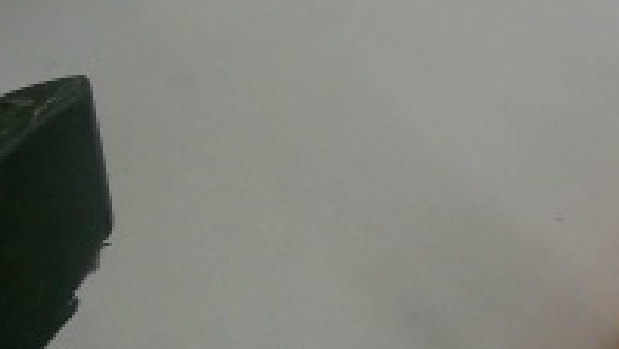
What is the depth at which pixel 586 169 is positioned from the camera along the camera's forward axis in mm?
209

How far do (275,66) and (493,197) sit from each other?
10.1cm

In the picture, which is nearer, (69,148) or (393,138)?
(69,148)

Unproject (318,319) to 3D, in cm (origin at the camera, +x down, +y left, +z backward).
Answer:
(4.2, -0.3, -20.5)

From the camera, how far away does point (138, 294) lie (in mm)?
223

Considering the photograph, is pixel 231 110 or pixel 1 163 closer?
pixel 1 163

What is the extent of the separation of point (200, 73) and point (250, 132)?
3.9cm

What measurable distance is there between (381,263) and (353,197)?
25 mm

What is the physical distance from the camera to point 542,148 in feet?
0.710

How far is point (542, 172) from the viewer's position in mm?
212

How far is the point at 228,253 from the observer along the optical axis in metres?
0.223

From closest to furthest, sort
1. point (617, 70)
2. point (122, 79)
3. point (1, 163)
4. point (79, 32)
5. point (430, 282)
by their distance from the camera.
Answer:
point (1, 163)
point (430, 282)
point (617, 70)
point (122, 79)
point (79, 32)

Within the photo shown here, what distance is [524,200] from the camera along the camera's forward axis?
20.8 centimetres

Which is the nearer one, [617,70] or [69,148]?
[69,148]

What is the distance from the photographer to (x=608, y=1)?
0.798 ft

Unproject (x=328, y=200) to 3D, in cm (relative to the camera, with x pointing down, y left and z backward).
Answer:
(0.8, -0.7, -22.5)

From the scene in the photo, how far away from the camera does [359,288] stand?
0.206 m

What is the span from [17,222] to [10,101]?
0.055ft

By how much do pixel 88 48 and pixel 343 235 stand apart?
0.147 m

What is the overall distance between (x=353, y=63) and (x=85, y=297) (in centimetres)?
12.1

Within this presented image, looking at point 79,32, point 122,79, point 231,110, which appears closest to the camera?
point 231,110

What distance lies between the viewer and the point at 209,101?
0.857 feet

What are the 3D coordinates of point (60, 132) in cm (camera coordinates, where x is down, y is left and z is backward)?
(-0.5, 2.8, -8.1)
